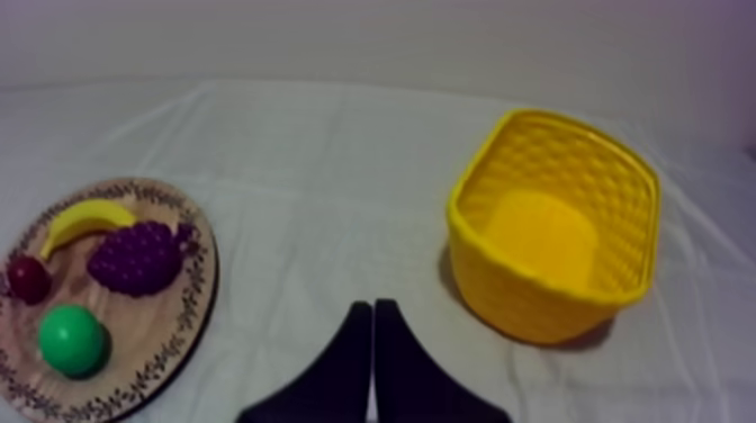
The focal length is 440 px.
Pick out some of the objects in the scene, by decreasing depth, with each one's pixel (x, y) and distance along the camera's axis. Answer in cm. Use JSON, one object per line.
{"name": "yellow basket", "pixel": [554, 223], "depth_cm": 46.0}
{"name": "yellow toy banana", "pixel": [81, 218], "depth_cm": 39.2}
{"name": "purple toy grapes", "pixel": [142, 259], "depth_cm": 34.9}
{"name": "round wooden plate", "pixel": [152, 336], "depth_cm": 33.9}
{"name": "red toy fruit", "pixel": [28, 279], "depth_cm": 33.5}
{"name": "green ball", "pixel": [71, 340], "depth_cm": 28.1}

